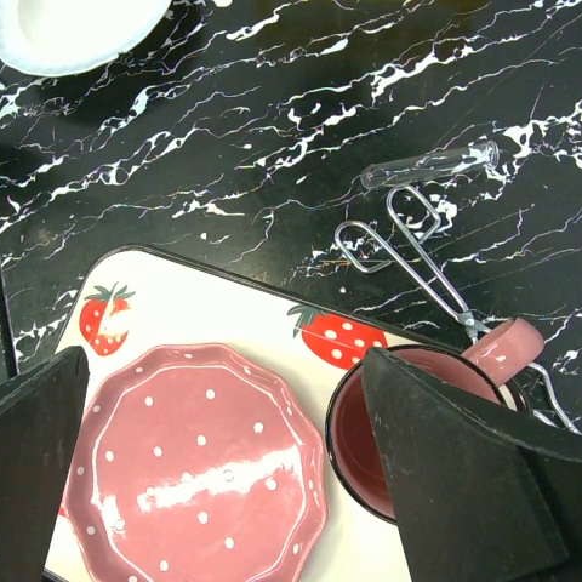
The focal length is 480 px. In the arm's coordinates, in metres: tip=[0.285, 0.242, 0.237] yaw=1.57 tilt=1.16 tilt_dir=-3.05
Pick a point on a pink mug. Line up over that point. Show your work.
Pink mug: at (511, 346)
Going straight down, the gripper lands at: (283, 399)
Gap right in the image: about 0.122 m
Gap up in the image: about 0.017 m
Image right, in the arm's axes = (cos(yaw), sin(yaw)) = (cos(1.57), sin(1.57)) = (0.001, 1.000)
Image up, in the arm's axes = (-sin(yaw), cos(yaw)) = (-1.000, 0.001)
Move = gap right * image right + gap up * image up = 0.122 * (0.001, 1.000) + 0.017 * (-1.000, 0.001) = (-0.017, 0.122) m
New position = tip + move = (0.285, 0.242) + (-0.017, 0.122) = (0.268, 0.364) m
Length of the move = sqrt((-0.017)^2 + 0.122^2) = 0.123 m
Lined up already (within 0.02 m)? 0.123 >= 0.02, so no
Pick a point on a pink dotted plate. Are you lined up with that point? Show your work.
Pink dotted plate: at (195, 484)
Going straight down, the gripper lands at: (283, 399)
Gap right in the image: about -0.068 m
Gap up in the image: about -0.060 m
Image right, in the arm's axes = (cos(yaw), sin(yaw)) = (cos(1.57), sin(1.57)) = (0.001, 1.000)
Image up, in the arm's axes = (-sin(yaw), cos(yaw)) = (-1.000, 0.001)
Move = gap right * image right + gap up * image up = -0.068 * (0.001, 1.000) + (-0.060) * (-1.000, 0.001) = (0.060, -0.068) m
New position = tip + move = (0.285, 0.242) + (0.060, -0.068) = (0.345, 0.174) m
Length of the move = sqrt(0.060^2 + (-0.068)^2) = 0.091 m
Lined up (within 0.02 m)? 0.091 >= 0.02, so no
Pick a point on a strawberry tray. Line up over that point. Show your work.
Strawberry tray: at (144, 297)
Going straight down, the gripper lands at: (283, 399)
Gap right in the image: about -0.116 m
Gap up in the image: about 0.088 m
Image right, in the arm's axes = (cos(yaw), sin(yaw)) = (cos(1.57), sin(1.57)) = (0.001, 1.000)
Image up, in the arm's axes = (-sin(yaw), cos(yaw)) = (-1.000, 0.001)
Move = gap right * image right + gap up * image up = -0.116 * (0.001, 1.000) + 0.088 * (-1.000, 0.001) = (-0.088, -0.116) m
New position = tip + move = (0.285, 0.242) + (-0.088, -0.116) = (0.197, 0.126) m
Length of the move = sqrt((-0.088)^2 + (-0.116)^2) = 0.146 m
Lined up already (within 0.02 m)? 0.146 >= 0.02, so no
